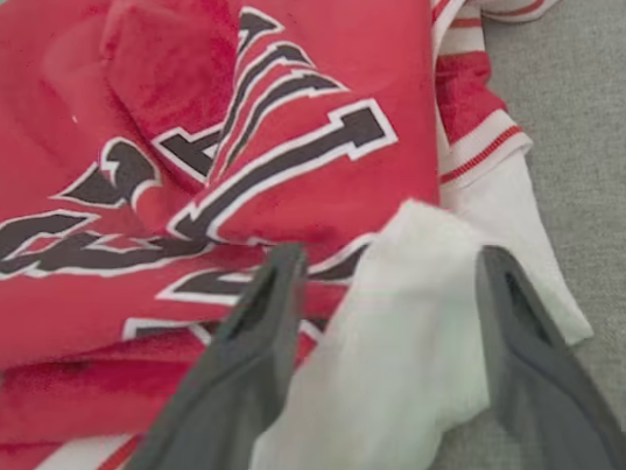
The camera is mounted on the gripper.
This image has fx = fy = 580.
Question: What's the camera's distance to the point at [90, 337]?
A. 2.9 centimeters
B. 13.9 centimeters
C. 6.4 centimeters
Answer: B

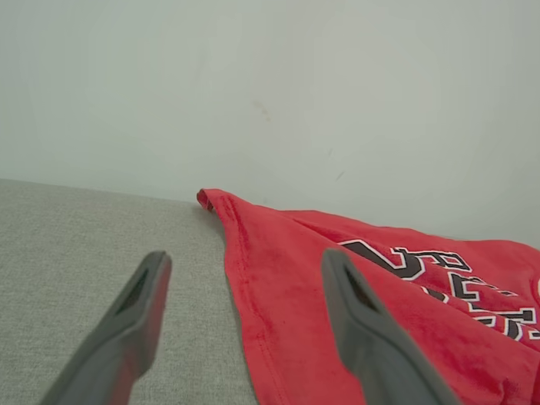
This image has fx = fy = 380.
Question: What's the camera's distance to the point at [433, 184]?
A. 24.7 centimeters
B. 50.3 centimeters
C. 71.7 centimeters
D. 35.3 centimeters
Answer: C

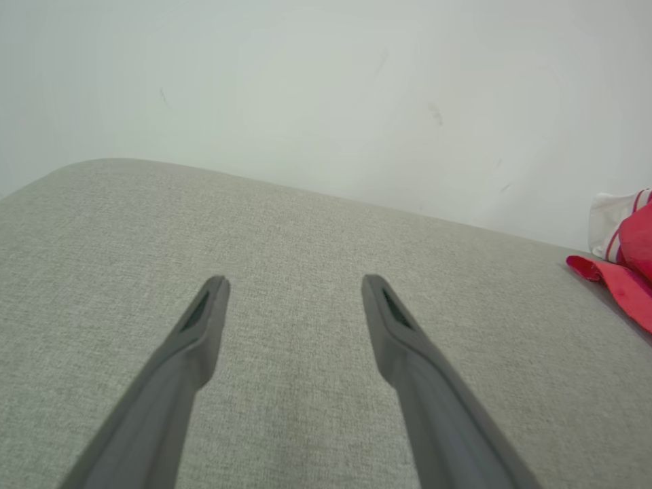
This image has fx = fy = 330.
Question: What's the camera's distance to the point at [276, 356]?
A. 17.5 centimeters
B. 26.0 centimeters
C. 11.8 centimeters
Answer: A

